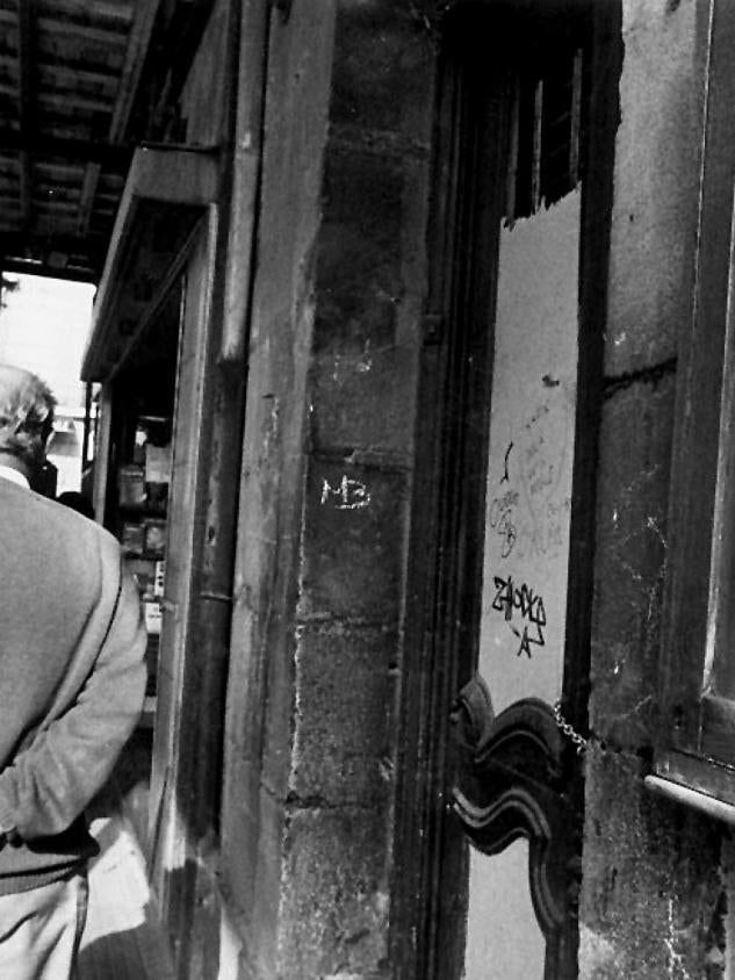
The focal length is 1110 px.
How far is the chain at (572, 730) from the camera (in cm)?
246.5
